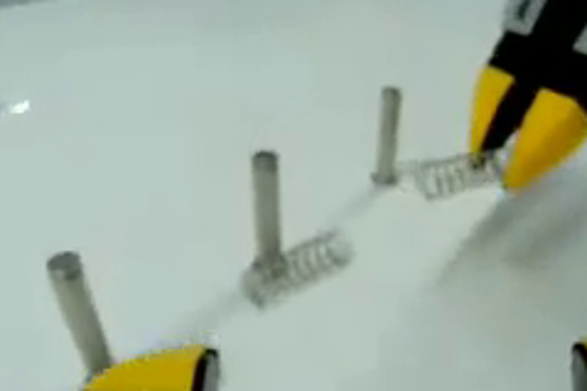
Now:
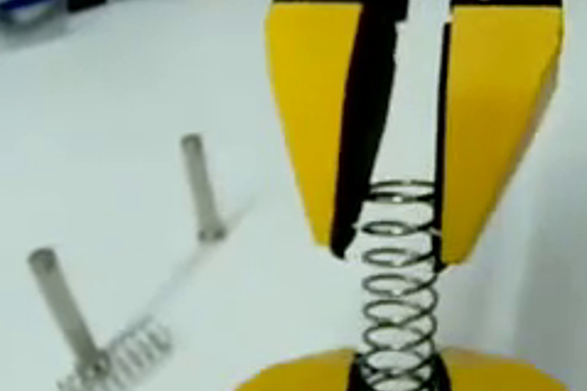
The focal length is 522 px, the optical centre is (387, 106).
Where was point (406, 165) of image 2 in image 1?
hidden
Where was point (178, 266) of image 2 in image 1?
[354, 197]
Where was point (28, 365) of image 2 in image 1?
[201, 255]
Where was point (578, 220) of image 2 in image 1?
out of view
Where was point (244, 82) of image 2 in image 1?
[407, 60]
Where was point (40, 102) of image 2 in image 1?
[204, 41]
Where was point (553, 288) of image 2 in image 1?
out of view
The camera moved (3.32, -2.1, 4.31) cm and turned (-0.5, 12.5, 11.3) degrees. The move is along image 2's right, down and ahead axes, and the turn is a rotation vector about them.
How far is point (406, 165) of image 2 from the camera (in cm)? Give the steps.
Match in image 1: hidden, so can't triangulate
Estimated depth ≈ 33.1 cm
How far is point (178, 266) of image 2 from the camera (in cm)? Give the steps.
Match in image 1: (354, 197)
Lens distortion: too large to triangulate
Estimated depth ≈ 23.6 cm
